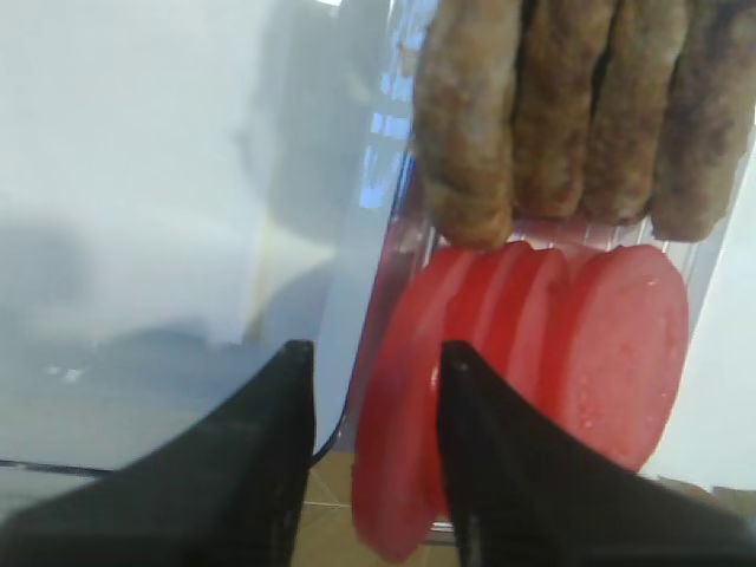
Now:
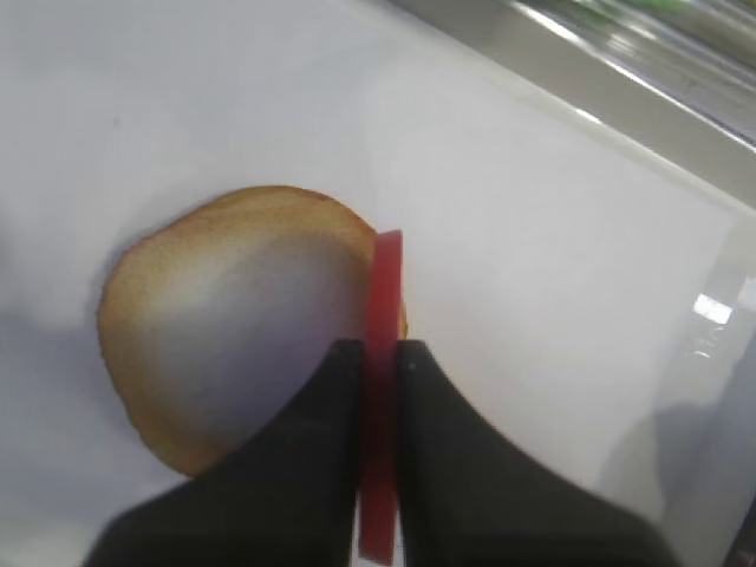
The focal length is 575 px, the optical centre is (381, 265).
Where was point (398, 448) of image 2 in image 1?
on the gripper
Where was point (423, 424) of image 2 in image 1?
on the gripper
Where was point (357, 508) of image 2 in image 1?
on the gripper
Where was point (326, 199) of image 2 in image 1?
out of view
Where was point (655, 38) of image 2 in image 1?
out of view
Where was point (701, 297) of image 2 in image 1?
out of view
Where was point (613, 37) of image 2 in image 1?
out of view
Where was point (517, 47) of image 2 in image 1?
out of view
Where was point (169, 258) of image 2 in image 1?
out of view
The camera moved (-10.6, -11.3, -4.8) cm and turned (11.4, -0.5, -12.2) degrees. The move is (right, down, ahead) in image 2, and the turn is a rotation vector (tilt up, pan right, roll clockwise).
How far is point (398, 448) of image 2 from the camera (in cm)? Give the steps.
Same point in image 1: it moves with the camera, so can't triangulate
Depth by eye ≈ 10.8 cm
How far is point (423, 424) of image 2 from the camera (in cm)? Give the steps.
Same point in image 1: it moves with the camera, so can't triangulate
Depth by eye ≈ 8.3 cm
